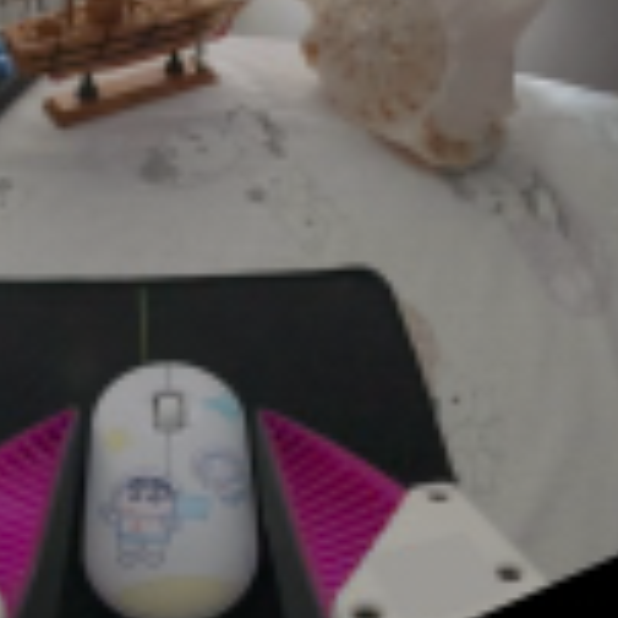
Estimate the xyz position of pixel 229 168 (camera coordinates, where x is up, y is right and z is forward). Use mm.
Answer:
(87, -48, 323)

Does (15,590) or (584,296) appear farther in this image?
(584,296)

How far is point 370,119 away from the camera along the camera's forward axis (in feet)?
1.23

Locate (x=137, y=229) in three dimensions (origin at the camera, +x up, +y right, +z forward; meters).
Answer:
(0.042, -0.092, 0.276)

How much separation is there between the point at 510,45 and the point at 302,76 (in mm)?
177

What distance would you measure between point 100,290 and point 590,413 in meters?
0.27

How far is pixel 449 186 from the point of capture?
0.36 m

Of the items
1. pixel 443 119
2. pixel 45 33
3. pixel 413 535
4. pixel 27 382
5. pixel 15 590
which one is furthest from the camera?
pixel 443 119

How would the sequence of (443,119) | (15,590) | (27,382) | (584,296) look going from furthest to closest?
(443,119) → (584,296) → (27,382) → (15,590)

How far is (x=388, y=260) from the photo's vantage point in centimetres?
30.0

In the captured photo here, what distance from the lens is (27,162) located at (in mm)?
290

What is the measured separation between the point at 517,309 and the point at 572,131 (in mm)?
262

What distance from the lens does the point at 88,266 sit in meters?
0.25

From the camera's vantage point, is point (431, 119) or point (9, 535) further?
point (431, 119)

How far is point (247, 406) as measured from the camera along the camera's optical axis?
226 mm

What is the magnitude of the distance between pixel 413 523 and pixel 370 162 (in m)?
0.29

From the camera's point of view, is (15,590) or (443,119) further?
(443,119)

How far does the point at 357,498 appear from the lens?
11.6 centimetres

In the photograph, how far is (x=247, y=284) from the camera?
267 mm

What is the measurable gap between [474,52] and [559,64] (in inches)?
22.33

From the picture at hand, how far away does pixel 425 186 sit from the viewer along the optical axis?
1.149ft

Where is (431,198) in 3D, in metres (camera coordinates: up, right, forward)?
(0.069, 0.083, 0.343)

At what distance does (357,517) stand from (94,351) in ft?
0.52
